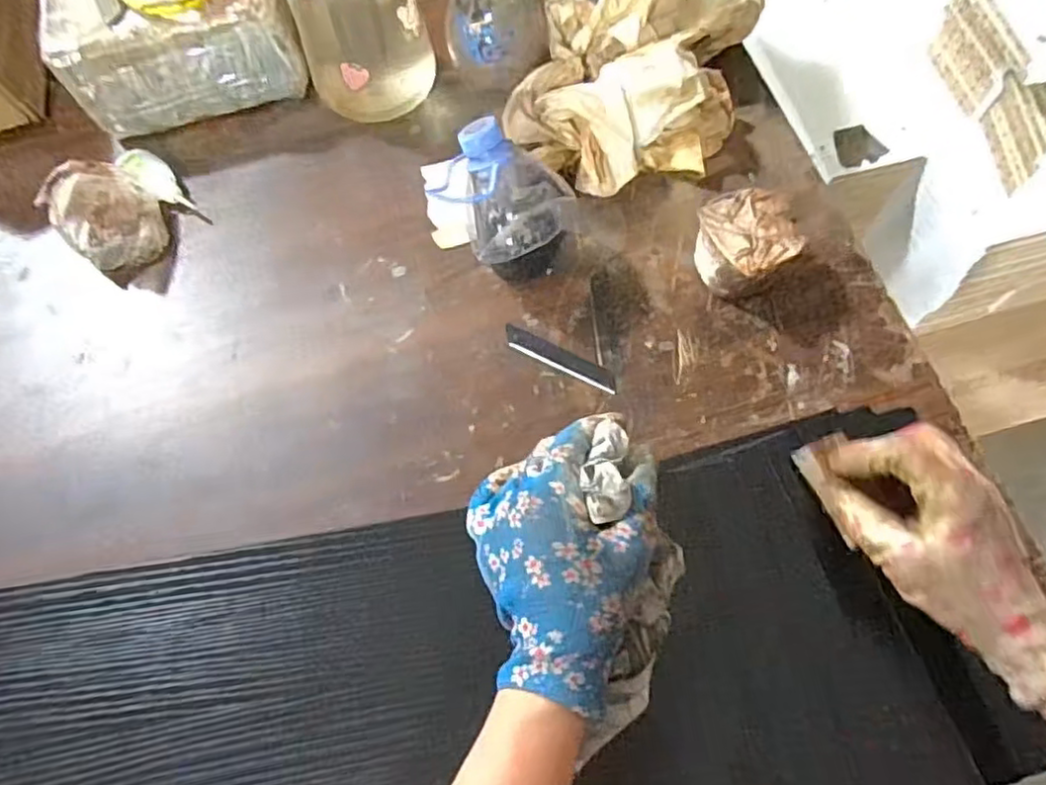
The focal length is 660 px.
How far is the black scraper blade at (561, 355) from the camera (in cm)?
53.6
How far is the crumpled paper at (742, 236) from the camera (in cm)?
53.7
